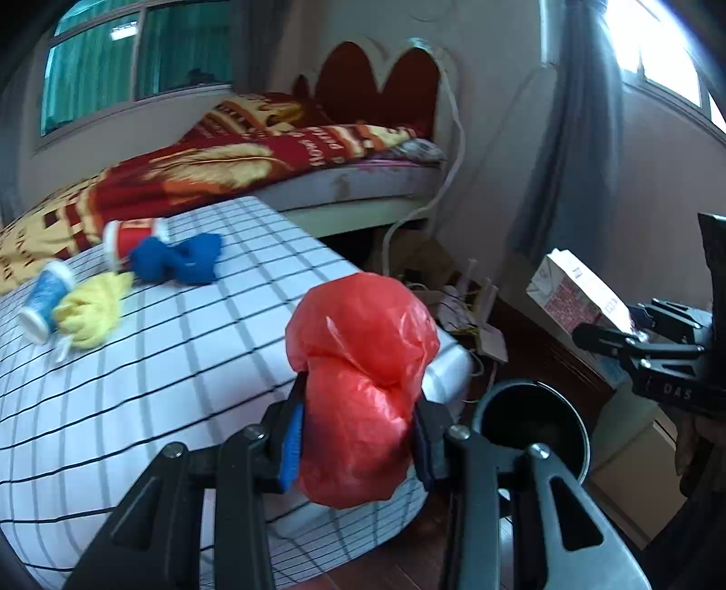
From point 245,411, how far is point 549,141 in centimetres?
79.0

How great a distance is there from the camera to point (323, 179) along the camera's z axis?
0.657 meters

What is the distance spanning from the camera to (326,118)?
1.226 metres

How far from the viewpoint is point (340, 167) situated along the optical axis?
667 mm

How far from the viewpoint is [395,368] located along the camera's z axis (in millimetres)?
97

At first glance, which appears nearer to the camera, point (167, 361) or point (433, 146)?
point (167, 361)

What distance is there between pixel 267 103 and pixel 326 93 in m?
0.344

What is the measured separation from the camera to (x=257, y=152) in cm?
54.1

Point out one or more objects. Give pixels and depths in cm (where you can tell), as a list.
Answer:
- yellow bag (92, 309)
- red cup (131, 235): 25.4 cm
- crumpled red plastic bag (363, 363): 9.8 cm
- grey curtain (571, 136)
- black trash bin (535, 426): 43.9 cm
- checked table (159, 363): 17.3 cm

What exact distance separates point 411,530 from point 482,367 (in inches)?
20.11

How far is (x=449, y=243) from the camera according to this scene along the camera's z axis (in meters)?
1.042

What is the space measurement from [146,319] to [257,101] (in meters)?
1.474

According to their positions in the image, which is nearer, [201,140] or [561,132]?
[561,132]

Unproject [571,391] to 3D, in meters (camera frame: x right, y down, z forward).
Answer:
(0.704, 0.267, 0.677)

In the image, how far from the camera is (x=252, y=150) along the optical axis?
53.8 cm

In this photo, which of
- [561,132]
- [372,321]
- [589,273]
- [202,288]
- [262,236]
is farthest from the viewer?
[561,132]

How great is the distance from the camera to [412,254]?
1.045 metres

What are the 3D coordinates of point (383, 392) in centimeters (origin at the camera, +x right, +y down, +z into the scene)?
(1.0, 2.9, 9.4)
